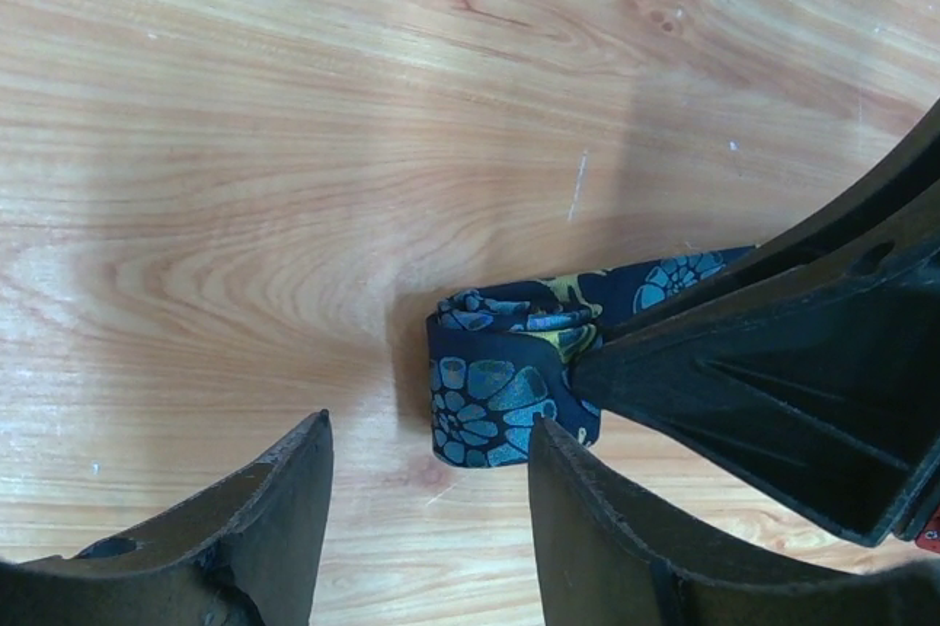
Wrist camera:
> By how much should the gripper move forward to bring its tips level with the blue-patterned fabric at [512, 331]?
Approximately 2.8 centimeters
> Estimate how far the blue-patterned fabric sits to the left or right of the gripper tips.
Right 2.1 centimeters
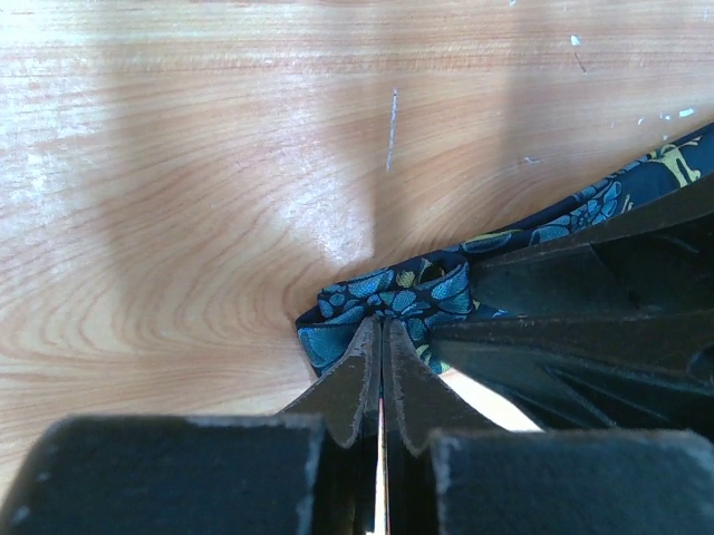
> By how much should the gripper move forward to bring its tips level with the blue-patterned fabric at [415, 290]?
Approximately 0.8 centimeters
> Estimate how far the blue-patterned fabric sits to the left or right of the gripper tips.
Right 1.0 centimeters
